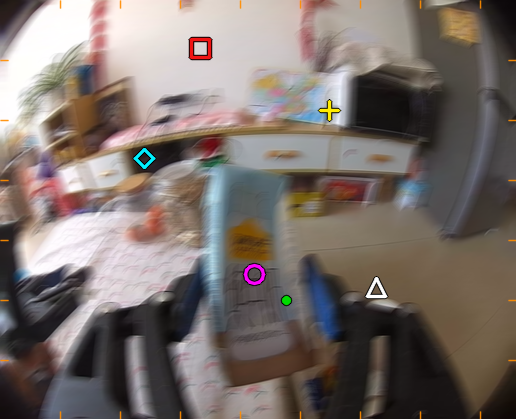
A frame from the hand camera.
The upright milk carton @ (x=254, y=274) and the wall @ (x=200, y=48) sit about 118 centimetres from each other.
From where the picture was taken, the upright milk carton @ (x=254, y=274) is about 10 centimetres away.
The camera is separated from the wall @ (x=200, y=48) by 78 centimetres.
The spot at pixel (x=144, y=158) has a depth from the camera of 91 centimetres.
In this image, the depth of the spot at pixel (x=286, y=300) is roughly 10 centimetres.
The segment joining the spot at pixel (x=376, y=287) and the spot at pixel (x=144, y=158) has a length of 122 centimetres.
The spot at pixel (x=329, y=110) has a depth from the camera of 85 centimetres.
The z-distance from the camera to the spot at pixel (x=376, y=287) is 60 centimetres.
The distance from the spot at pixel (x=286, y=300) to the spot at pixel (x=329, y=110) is 99 centimetres.
